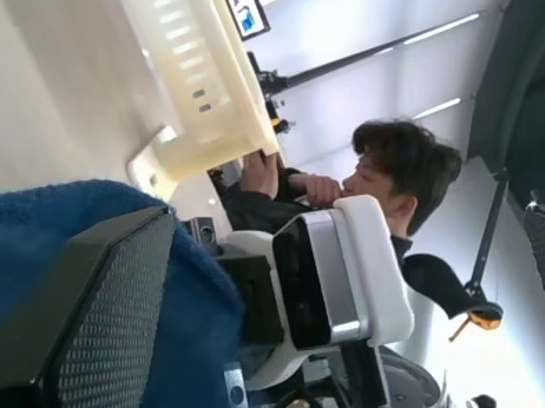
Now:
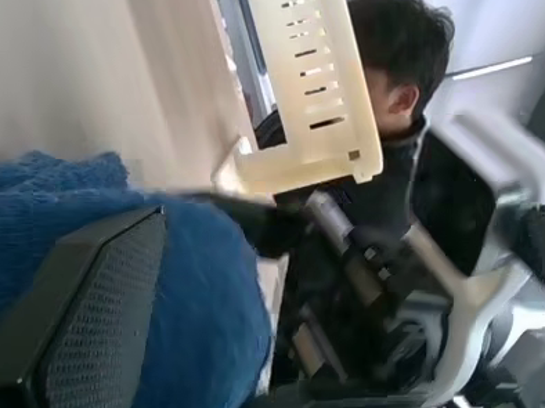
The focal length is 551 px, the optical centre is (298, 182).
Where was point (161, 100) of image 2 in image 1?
[57, 104]
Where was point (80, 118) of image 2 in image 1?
out of view
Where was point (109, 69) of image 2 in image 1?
out of view
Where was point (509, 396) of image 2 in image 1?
hidden
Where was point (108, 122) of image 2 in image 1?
out of view
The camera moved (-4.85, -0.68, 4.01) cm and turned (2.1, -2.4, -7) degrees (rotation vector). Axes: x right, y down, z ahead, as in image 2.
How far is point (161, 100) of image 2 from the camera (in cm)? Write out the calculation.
Same point in image 1: (57, 104)
Lens distortion: small
With the camera's turn undone = (57, 104) rotated by (-2.1, 2.4, 7) degrees = (95, 99)
Shift in x = 95 - 161 = -66 px
Pixels from centre = 95 - 298 = -203 px
Depth = (focal length * move right - pixels from centre * move ahead) / shift = (551 * (-4.85) - (-203) * 4.01) / (-66) = (-2672.35 - (-814.03)) / (-66) = -1858.32 / (-66) = 28.2 cm
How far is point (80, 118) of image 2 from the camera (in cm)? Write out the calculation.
Same point in image 1: out of view, so can't triangulate
Estimated depth ≈ 17.0 cm
